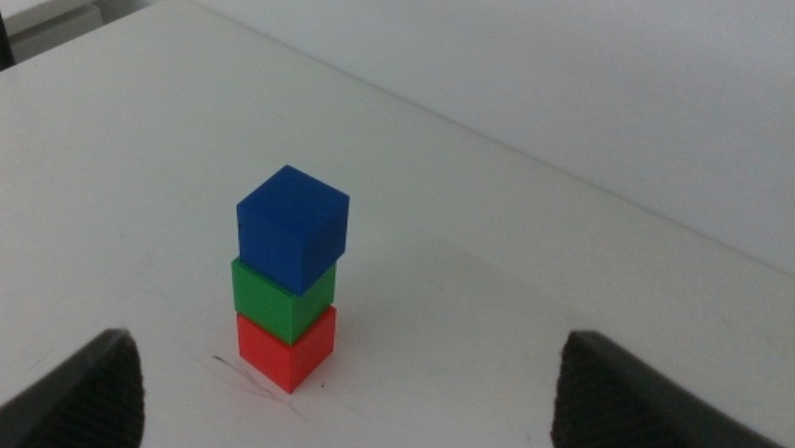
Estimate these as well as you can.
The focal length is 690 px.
Q1. How far back from the lens is the blue cube at <292, 214>? In cm, please. Leave out the unit.
A1. 40.7

Q2. In this picture, how far from the camera is the green cube at <281, 312>? In cm, please. Leave out the unit.
A2. 44.2

Q3. how far sideways is the blue cube at <292, 214> from the tool tip
In cm, please. Leave out the unit. Use signs: + is right.
A3. -2.3

Q4. Am I to the right of the green cube at <281, 312>, meaning I should slide left? Return a boolean.
A4. True

